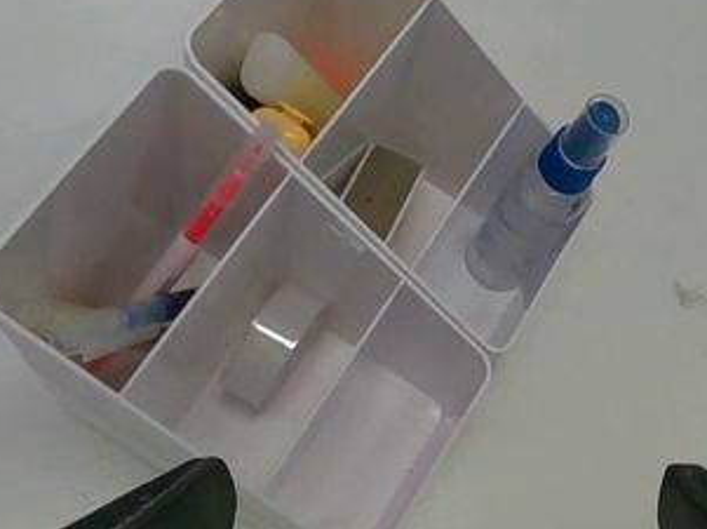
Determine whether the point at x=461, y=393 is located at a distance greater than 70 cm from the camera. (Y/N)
N.
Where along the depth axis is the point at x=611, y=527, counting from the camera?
40.1 cm.
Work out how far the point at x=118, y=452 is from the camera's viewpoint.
38.5 cm.
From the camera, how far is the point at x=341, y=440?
39.8 cm.
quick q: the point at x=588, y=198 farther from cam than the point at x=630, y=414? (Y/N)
N.
